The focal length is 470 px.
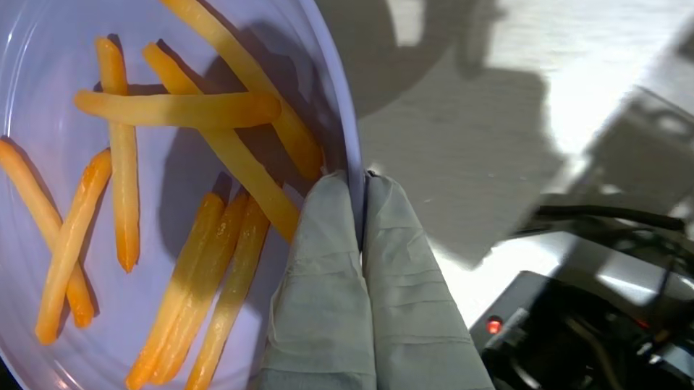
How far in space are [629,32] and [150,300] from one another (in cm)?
23.8

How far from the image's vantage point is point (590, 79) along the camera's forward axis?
0.232m

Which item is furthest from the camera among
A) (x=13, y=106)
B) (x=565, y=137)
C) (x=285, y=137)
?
(x=565, y=137)

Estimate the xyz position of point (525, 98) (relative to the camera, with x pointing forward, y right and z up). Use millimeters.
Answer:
(242, 87, 47)

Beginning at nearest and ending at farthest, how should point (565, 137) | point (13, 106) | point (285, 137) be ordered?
point (285, 137)
point (13, 106)
point (565, 137)

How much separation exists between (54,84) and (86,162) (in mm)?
34

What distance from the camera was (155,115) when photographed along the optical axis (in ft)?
0.481

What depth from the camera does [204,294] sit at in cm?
15.5

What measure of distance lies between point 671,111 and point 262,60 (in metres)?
0.193

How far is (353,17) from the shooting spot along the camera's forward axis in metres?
0.260

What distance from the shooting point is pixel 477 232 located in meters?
0.263

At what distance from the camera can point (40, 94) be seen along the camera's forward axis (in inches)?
7.16

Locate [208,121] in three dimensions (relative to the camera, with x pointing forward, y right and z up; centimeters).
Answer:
(14.0, -4.2, 2.2)

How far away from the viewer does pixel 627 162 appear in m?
0.239

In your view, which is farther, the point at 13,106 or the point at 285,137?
the point at 13,106

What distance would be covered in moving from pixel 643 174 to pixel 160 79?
0.225 m

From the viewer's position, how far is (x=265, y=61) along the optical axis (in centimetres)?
14.8

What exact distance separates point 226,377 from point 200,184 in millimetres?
69

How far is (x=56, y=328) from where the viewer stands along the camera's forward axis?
7.02 inches

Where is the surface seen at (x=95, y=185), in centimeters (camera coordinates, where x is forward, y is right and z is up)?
(17.1, -9.6, 0.4)

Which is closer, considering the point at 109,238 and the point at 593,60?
the point at 109,238

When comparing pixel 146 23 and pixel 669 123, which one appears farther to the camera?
pixel 669 123

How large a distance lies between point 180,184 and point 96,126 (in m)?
0.047
